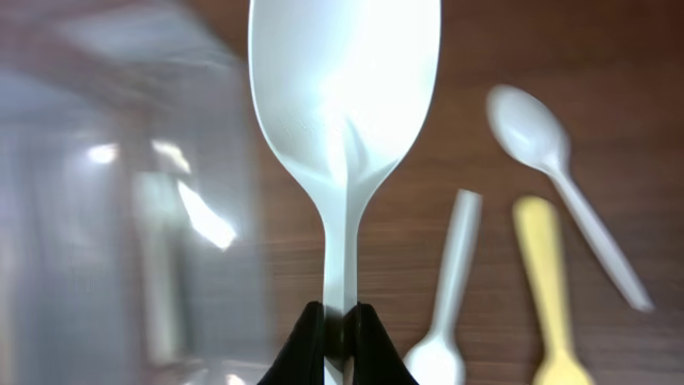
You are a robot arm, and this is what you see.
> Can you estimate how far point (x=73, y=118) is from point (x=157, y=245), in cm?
About 14.8 centimeters apart.
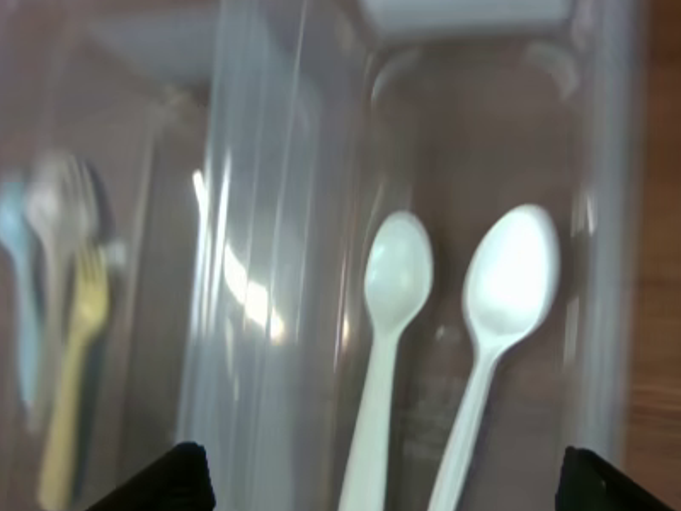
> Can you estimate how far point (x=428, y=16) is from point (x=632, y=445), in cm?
About 21.7 centimeters apart.
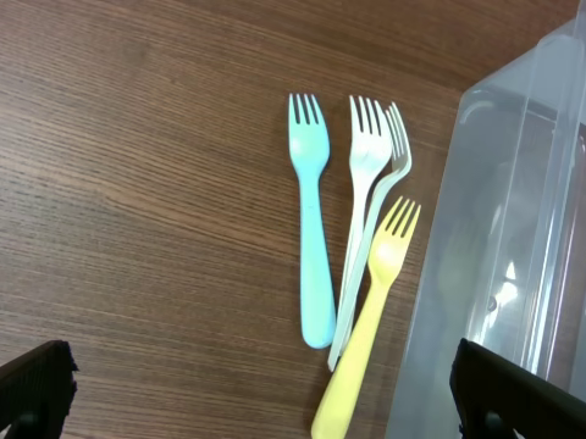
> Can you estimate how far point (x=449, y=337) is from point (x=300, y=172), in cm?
About 15.0 centimeters apart.
